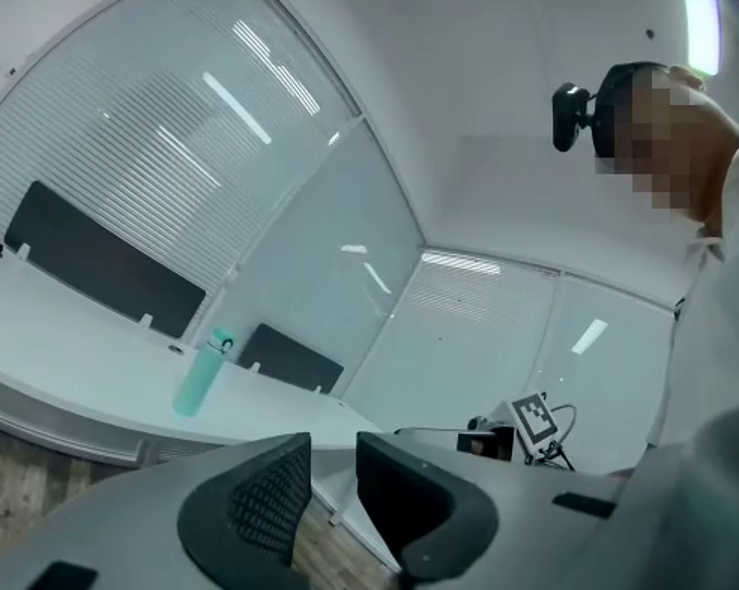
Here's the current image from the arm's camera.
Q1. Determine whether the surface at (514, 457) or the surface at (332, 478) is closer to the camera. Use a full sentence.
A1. From the camera's viewpoint, the closer of the surface at (514, 457) and the surface at (332, 478) is the surface at (514, 457).

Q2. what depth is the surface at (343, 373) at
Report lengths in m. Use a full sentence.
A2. The surface at (343, 373) sits 1.65 metres from the camera.

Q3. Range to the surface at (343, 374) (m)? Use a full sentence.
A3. From the look of it, the surface at (343, 374) is 1.66 metres from the camera.

